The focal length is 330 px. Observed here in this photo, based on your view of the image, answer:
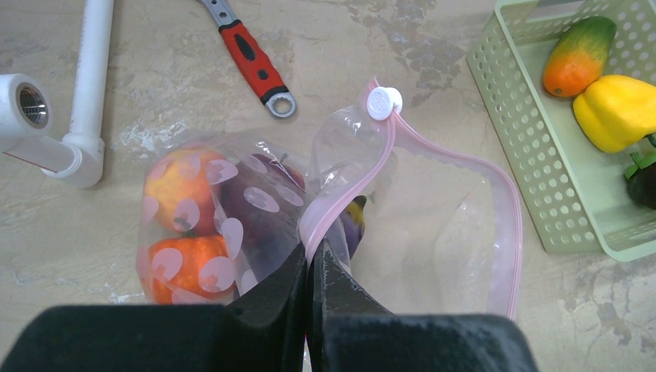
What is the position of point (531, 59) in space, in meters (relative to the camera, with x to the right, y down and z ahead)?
(0.269, -0.175, 0.445)

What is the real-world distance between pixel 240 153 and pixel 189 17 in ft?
0.616

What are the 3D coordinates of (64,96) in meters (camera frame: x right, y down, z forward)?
(-0.288, -0.099, 0.351)

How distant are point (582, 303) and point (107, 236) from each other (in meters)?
0.516

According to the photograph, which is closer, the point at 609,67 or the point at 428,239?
the point at 428,239

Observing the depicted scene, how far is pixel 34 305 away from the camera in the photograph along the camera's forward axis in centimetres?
30.1

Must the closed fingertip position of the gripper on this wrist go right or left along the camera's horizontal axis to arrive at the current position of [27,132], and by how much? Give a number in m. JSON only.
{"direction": "left", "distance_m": 0.178}

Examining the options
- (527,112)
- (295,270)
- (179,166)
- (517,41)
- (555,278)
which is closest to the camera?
(295,270)

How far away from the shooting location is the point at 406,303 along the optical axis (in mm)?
348

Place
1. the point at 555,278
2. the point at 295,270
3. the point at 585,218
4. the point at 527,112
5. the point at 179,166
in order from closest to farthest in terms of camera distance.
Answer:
1. the point at 295,270
2. the point at 179,166
3. the point at 585,218
4. the point at 527,112
5. the point at 555,278

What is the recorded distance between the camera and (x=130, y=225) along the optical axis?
0.330 meters

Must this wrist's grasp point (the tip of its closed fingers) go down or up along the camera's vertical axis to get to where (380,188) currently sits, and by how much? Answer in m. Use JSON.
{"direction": "up", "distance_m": 0.024}

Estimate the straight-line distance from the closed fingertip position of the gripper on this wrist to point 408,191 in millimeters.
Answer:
251

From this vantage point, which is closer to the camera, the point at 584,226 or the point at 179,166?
the point at 179,166

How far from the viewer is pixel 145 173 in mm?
344

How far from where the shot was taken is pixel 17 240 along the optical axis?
1.024ft

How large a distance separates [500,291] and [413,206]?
13.2 centimetres

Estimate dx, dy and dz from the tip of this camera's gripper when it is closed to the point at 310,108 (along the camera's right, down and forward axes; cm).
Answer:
(-1.8, -11.8, 24.1)

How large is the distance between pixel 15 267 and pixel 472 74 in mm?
541

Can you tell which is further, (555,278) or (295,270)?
(555,278)

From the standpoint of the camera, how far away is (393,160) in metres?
0.387

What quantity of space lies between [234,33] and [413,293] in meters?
0.354

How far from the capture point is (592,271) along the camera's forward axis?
0.386 meters

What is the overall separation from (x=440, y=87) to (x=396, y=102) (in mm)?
303

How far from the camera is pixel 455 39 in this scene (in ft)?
1.452

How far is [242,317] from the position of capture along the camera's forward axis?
6.6 centimetres

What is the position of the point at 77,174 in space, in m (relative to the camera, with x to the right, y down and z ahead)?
(-0.230, -0.013, 0.296)
